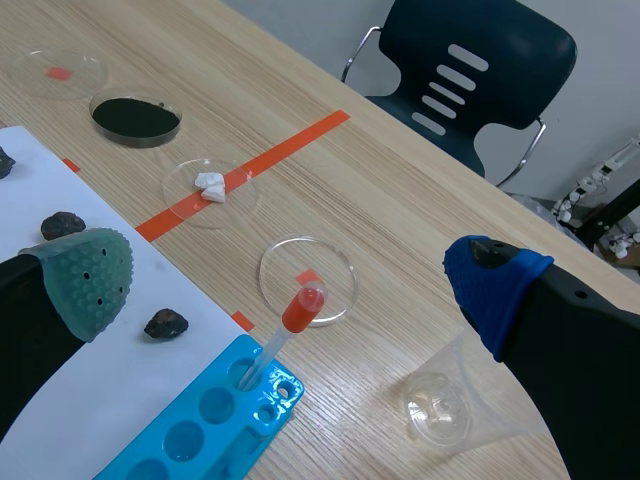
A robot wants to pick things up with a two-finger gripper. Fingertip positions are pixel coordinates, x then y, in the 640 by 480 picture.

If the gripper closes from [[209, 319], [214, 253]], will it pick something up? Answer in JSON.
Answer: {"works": false, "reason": "misses"}

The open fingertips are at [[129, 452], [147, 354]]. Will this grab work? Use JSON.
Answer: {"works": false, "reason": "misses"}

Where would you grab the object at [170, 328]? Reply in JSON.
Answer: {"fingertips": [[161, 352], [174, 304]]}

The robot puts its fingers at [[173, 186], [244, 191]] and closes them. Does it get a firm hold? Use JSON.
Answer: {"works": true}

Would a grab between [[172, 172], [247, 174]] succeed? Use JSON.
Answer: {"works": false, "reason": "slips"}

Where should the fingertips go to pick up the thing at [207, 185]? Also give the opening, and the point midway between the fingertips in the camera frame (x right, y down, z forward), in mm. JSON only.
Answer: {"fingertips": [[195, 203], [225, 175]], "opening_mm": 49, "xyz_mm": [-112, -47, 380]}

